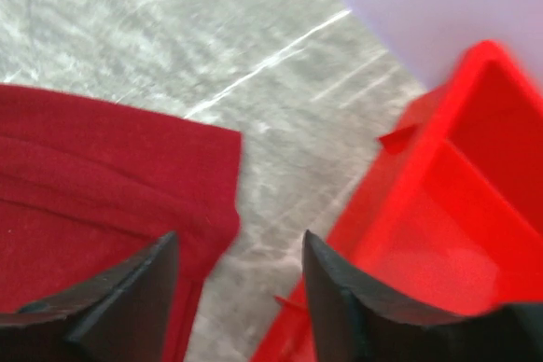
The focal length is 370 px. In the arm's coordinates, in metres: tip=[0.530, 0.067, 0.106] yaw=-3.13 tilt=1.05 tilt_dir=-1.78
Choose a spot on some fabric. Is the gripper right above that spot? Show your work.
Fabric: at (64, 183)
Going straight down, the gripper lands at: (209, 242)
Error right in the image ≈ -0.074 m
Error up in the image ≈ 0.030 m
Image right, in the arm's axes = (cos(yaw), sin(yaw)) = (cos(-3.13), sin(-3.13)) = (-1.000, -0.012)
Image up, in the arm's axes = (-sin(yaw), cos(yaw)) = (0.012, -1.000)
Move = error right * image right + error up * image up = -0.074 * (-1.000, -0.012) + 0.030 * (0.012, -1.000) = (0.074, -0.029) m
Target = tip + move = (0.530, 0.067) + (0.074, -0.029) = (0.604, 0.038) m
Length of the move = sqrt(0.074^2 + (-0.029)^2) = 0.079 m
Lined up (within 0.02 m)? 0.079 >= 0.02, so no
